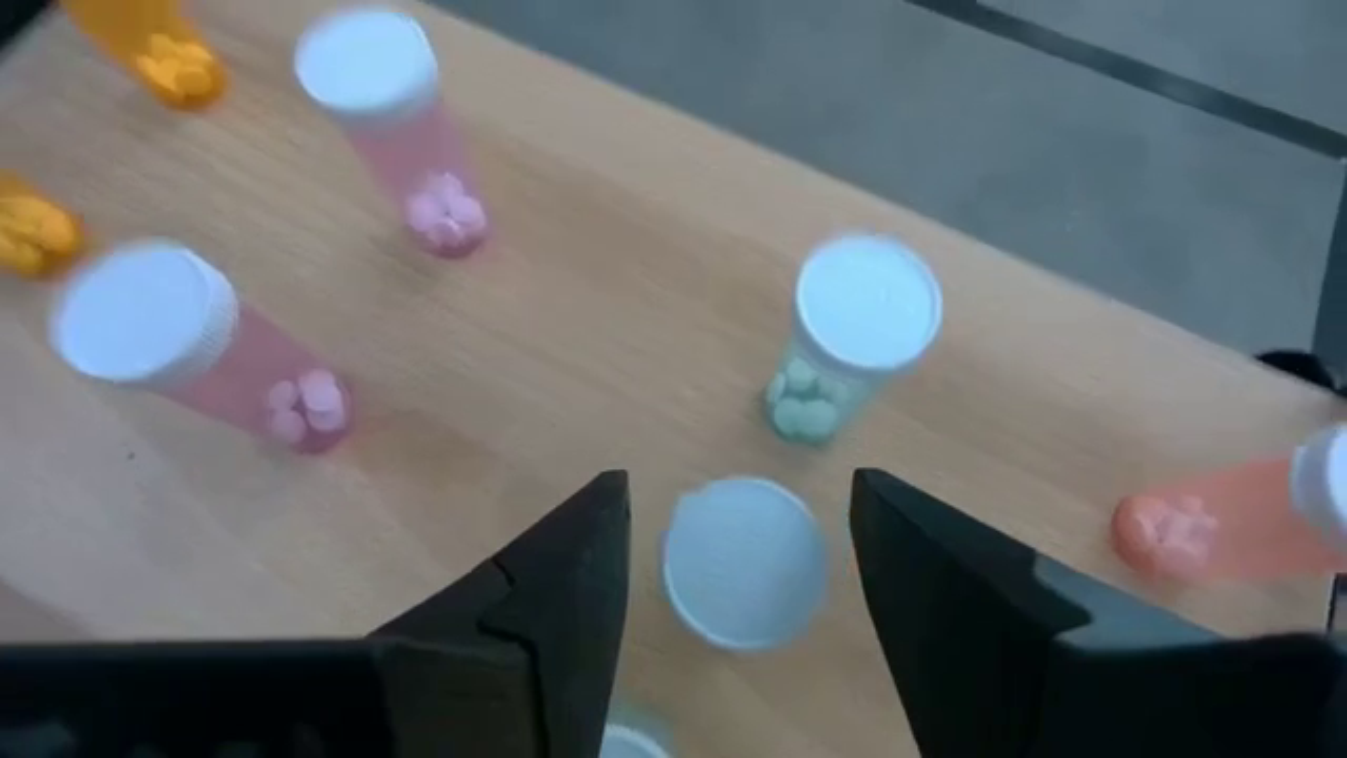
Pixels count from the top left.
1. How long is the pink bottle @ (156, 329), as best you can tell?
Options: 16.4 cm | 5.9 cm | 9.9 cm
5.9 cm
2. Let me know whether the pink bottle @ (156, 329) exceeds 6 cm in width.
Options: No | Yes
No
